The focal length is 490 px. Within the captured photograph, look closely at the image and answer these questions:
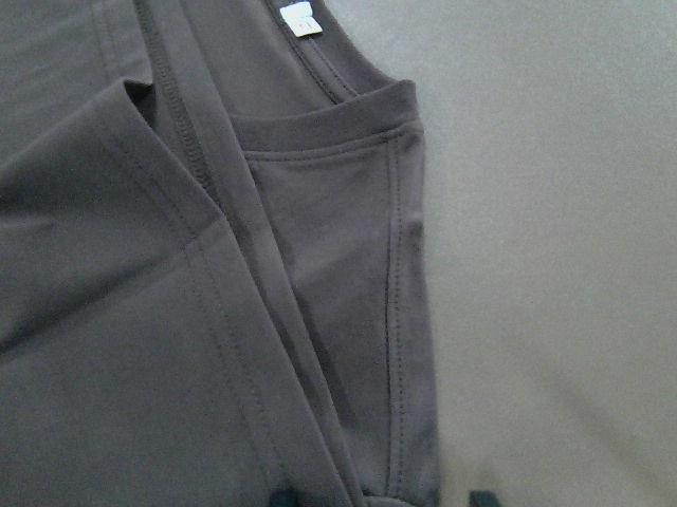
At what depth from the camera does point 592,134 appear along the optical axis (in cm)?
18.8

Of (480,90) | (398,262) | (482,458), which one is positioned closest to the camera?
(482,458)

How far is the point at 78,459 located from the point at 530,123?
20.4cm

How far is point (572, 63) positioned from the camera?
7.83 inches

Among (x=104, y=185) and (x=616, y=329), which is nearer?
(x=616, y=329)

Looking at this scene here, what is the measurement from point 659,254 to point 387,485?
0.12 metres

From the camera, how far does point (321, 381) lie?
165mm

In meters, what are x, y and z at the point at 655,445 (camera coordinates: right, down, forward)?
(0.098, 0.060, 0.151)

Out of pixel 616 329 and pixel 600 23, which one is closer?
pixel 616 329

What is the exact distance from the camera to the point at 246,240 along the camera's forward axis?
0.607 feet

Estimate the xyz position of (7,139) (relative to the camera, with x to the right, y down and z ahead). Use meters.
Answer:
(-0.144, -0.049, 0.211)

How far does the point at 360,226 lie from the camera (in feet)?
0.60

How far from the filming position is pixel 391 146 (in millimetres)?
192

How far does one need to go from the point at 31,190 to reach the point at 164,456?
0.392ft

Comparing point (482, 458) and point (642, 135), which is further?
point (642, 135)

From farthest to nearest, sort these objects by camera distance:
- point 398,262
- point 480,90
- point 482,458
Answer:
1. point 480,90
2. point 398,262
3. point 482,458

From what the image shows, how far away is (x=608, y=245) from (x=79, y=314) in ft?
0.63

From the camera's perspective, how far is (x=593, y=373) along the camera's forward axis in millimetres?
159

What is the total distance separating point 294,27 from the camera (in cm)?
21.5

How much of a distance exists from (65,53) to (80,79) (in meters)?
0.02

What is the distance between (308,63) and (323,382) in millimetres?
132

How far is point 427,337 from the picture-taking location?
0.17m

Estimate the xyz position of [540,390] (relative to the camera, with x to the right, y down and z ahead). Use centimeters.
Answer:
(6.5, 4.5, 15.9)
